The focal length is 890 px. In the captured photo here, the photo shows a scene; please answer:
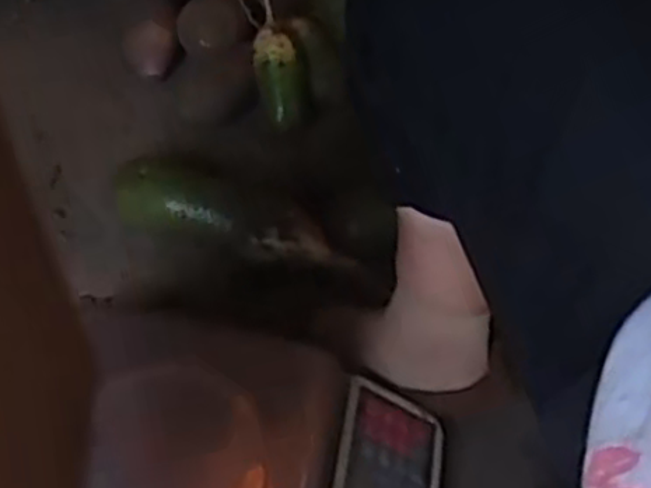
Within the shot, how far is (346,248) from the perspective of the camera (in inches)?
33.76

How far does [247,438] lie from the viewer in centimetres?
68.1

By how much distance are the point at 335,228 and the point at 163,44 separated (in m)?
0.33

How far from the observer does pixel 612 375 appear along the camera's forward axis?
0.38m

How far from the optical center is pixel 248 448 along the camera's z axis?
26.62 inches

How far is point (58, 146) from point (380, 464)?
1.607 feet

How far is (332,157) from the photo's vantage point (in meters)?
0.93

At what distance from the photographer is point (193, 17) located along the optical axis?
40.51 inches

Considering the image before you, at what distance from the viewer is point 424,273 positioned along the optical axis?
663 millimetres

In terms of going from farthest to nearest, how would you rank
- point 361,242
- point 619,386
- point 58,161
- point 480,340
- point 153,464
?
point 58,161, point 361,242, point 480,340, point 153,464, point 619,386

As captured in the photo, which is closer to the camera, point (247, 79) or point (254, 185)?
point (254, 185)

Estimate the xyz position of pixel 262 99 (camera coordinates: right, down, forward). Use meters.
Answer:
(-0.071, -0.163, 0.993)

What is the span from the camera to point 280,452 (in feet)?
2.24

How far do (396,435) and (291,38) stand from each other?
485mm

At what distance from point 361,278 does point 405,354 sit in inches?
5.61

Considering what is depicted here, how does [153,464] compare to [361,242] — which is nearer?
[153,464]

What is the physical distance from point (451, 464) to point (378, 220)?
226 millimetres

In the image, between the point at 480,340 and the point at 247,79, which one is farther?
the point at 247,79

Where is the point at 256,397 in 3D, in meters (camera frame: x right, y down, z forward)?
(-0.055, 0.119, 0.703)

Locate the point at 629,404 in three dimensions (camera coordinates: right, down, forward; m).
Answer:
(0.114, 0.060, 0.368)

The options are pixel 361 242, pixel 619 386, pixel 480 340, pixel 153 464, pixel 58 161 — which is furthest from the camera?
pixel 58 161

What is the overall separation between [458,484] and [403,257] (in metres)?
0.21

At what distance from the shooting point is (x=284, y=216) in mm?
834
